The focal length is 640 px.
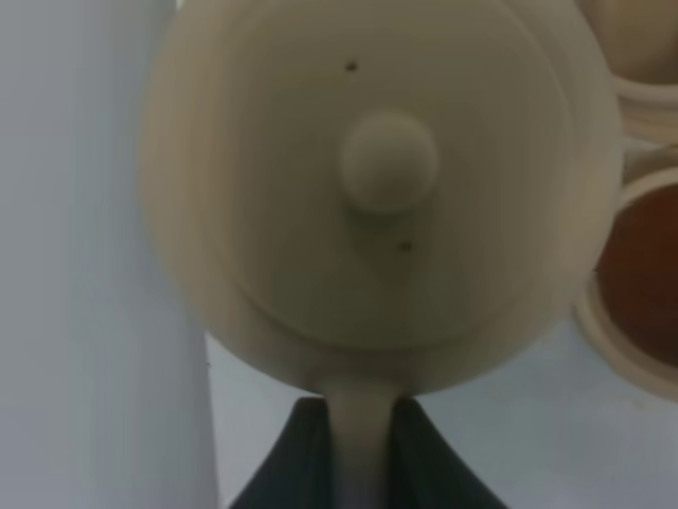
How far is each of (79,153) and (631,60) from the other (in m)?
0.25

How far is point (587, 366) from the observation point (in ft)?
0.74

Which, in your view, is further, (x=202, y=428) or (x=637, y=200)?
(x=202, y=428)

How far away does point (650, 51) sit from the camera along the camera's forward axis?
179mm

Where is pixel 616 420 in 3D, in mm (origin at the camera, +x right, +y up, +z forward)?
(97, -58, 226)

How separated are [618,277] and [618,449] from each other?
6.9 cm

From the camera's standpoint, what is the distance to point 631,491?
0.739ft

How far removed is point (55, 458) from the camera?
0.32 meters

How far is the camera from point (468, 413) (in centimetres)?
25.1

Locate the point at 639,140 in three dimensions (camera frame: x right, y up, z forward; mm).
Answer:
(88, 32, 190)

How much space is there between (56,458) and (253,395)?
0.12 meters

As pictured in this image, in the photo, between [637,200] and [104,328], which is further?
[104,328]

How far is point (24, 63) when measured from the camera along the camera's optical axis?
0.31 metres

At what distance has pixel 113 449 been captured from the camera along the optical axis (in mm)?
312

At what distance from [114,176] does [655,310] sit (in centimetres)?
24.1

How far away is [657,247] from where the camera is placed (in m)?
0.19

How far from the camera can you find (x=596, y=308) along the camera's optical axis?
198 millimetres

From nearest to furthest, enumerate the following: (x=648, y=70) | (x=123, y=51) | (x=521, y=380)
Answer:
1. (x=648, y=70)
2. (x=521, y=380)
3. (x=123, y=51)

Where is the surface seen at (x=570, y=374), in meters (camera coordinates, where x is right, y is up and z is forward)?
(0.082, -0.043, 0.230)

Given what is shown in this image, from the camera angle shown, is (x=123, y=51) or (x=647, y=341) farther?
(x=123, y=51)

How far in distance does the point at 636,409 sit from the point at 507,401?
0.143ft

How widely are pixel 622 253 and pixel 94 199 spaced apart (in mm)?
237

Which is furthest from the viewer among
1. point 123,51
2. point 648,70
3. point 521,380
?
point 123,51
